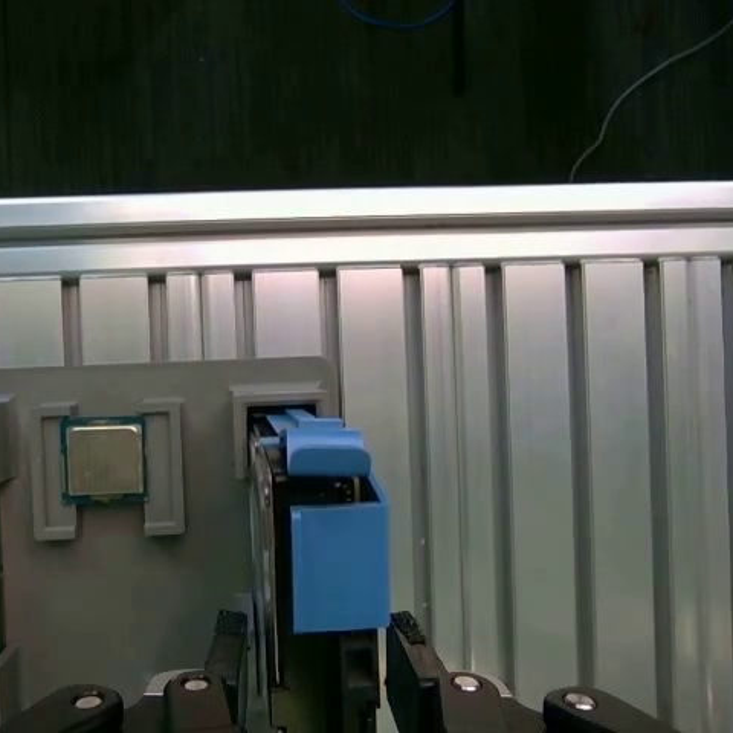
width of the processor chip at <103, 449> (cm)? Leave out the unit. 3.4
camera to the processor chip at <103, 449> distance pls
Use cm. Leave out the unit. 25.5
